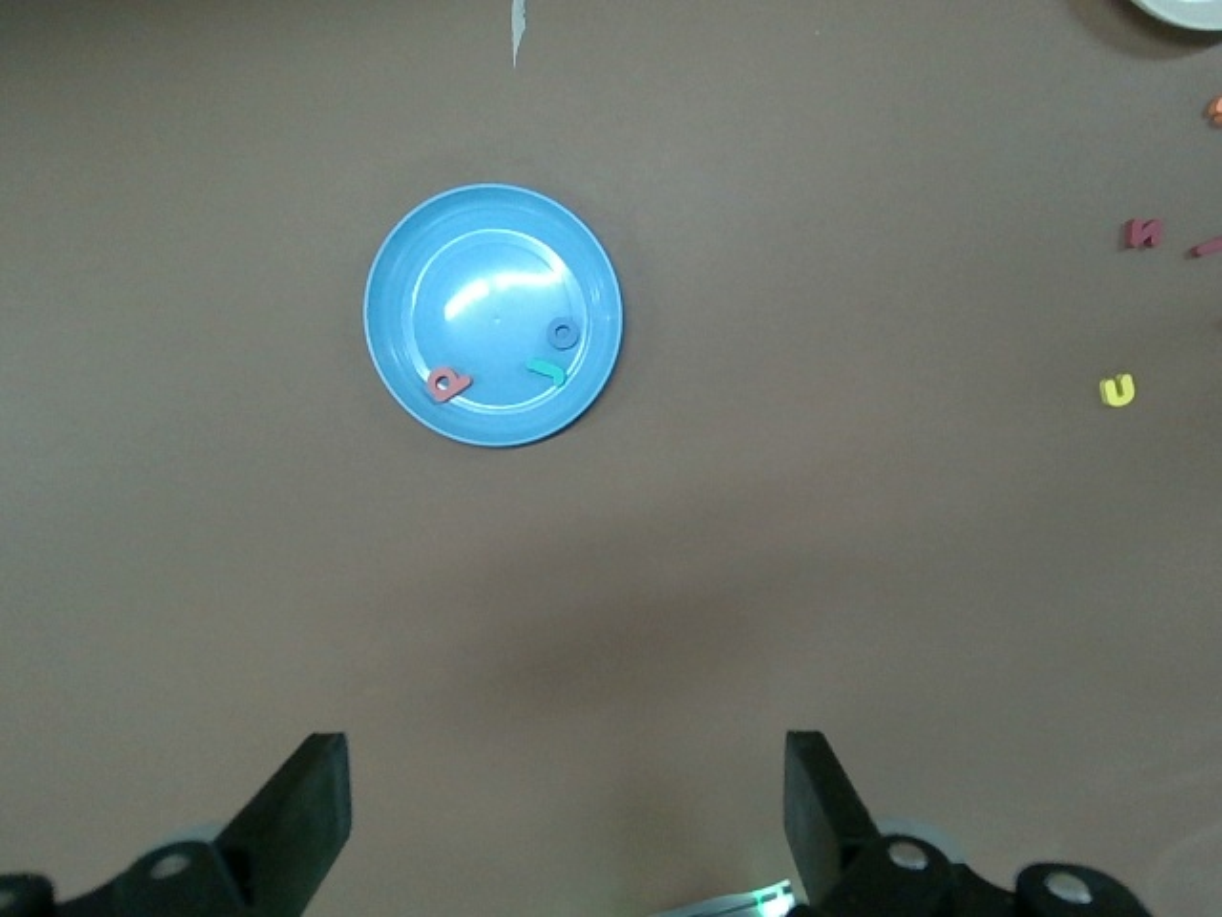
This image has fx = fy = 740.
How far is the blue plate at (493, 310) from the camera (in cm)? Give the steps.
Actual size ≈ 19.7 cm
Edge pixels: (493, 186), (493, 446)
Size in pixels = 446 − 186 = 260 px
Distance from the camera = focal length × actual size / size in pixels = 740 × 19.7 / 260 = 56.1 cm
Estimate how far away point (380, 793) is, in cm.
63.9
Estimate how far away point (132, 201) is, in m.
0.57
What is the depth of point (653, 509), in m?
0.61
